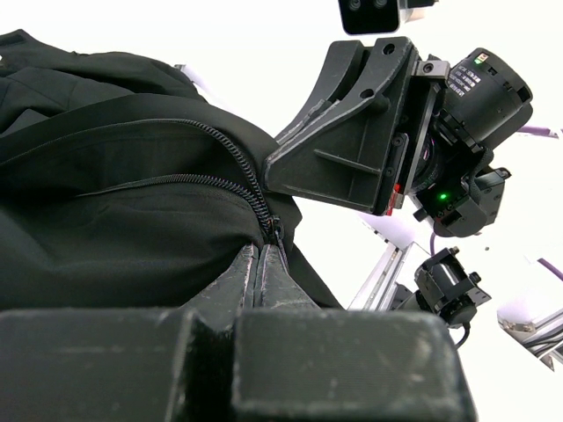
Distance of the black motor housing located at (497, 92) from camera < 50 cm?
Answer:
Yes.
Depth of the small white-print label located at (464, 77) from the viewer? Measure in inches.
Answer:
10.0 in.
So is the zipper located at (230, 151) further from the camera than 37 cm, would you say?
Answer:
No.
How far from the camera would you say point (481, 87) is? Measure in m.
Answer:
0.248 m.
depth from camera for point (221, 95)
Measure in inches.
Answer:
35.5 in.
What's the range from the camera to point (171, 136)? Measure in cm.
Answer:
18.0 cm.
